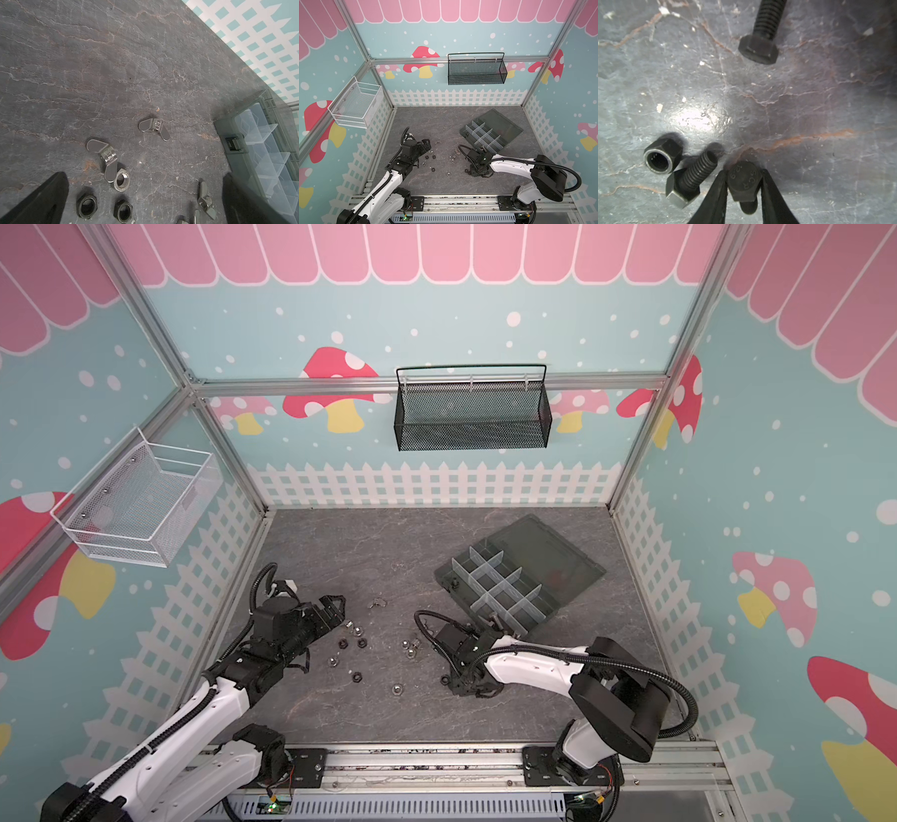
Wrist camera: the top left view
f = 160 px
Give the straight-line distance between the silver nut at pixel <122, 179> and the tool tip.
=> Around 13.6 cm.
